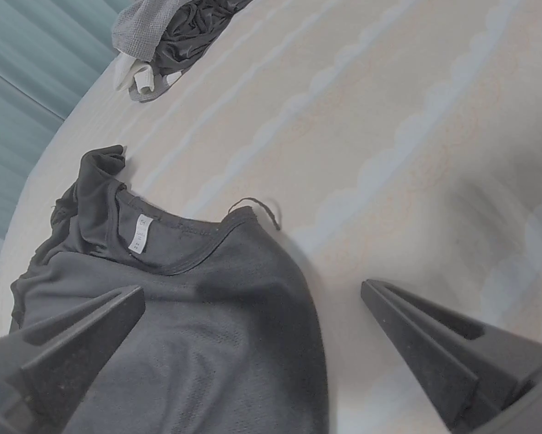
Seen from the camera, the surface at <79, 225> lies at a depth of 21.7 centimeters.
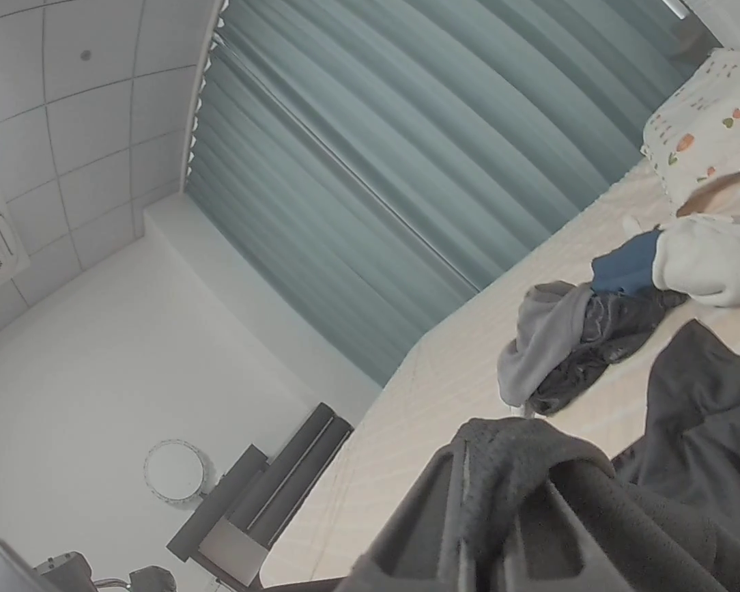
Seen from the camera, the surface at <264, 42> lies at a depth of 193.7 centimeters.
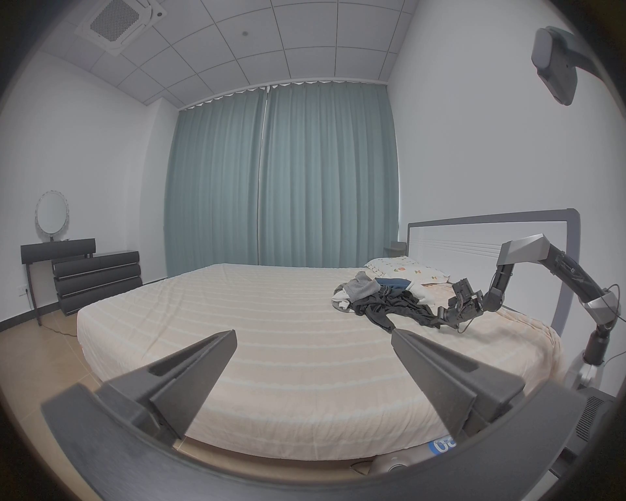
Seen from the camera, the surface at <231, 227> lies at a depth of 203.3 centimeters.
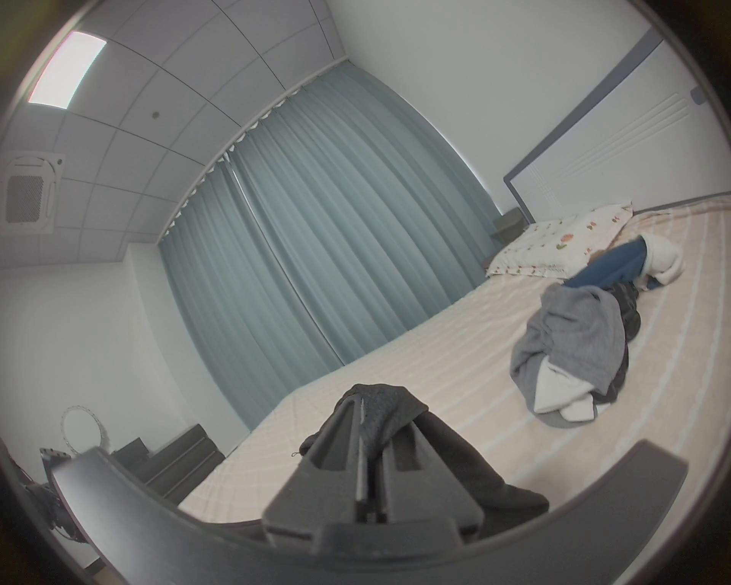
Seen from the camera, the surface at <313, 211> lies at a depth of 151.6 centimeters.
